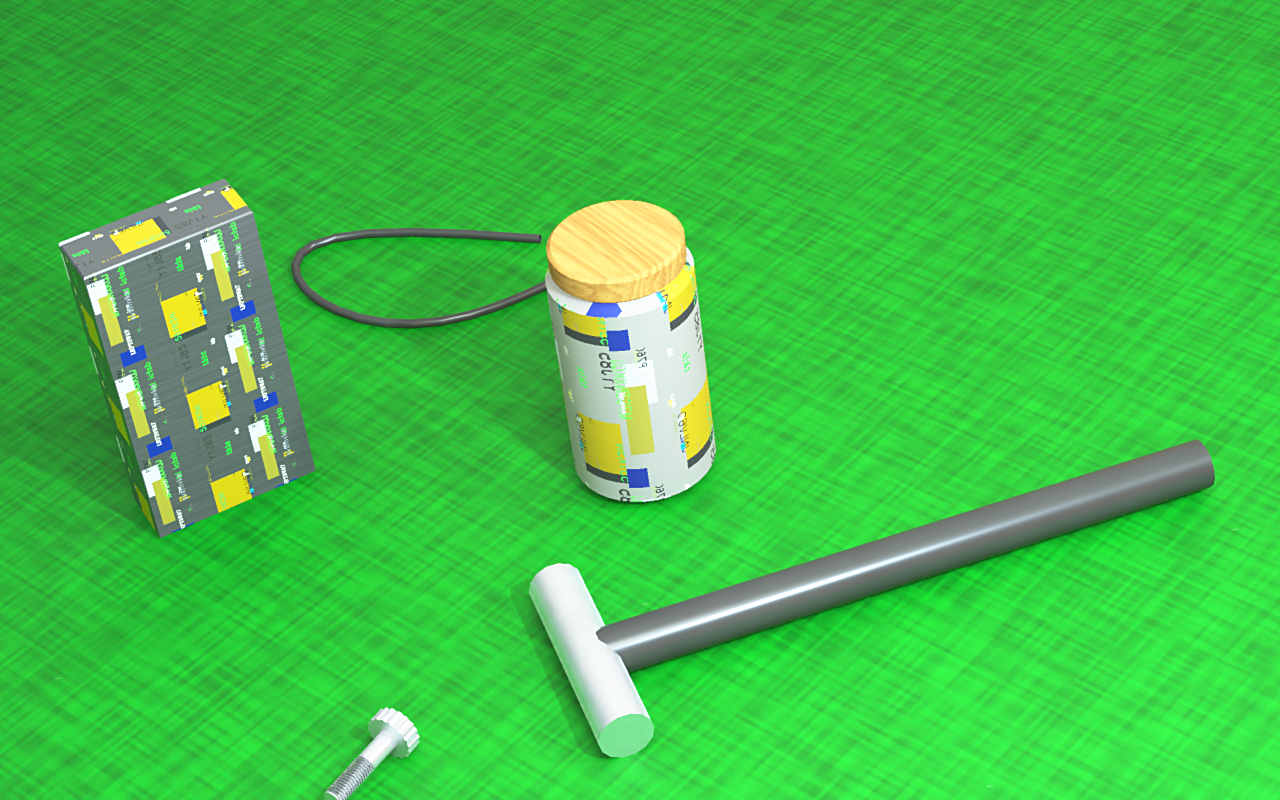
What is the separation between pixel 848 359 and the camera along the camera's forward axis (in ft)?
4.785

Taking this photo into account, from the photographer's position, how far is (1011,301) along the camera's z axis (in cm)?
148.2

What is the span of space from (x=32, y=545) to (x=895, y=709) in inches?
18.33

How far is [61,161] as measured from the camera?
1692 millimetres

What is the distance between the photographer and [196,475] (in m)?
1.395

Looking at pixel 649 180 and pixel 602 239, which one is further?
pixel 649 180

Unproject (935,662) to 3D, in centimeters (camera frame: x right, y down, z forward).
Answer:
(13.9, 12.3, 127.8)

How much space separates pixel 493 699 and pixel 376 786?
73 millimetres

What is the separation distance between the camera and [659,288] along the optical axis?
130.5cm

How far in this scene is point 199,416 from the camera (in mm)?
1376

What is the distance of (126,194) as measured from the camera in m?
1.656

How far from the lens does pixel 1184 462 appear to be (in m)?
1.331

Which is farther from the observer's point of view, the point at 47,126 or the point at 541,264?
the point at 47,126

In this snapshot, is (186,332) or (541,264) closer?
(186,332)

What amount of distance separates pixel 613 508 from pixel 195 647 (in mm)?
221

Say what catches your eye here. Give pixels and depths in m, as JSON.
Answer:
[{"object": "jar", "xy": [630, 350], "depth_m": 1.317}, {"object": "bolt", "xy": [385, 742], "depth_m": 1.254}]

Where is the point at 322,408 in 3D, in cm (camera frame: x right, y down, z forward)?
(-17.2, 0.5, 147.5)

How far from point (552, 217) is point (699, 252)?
9.7cm
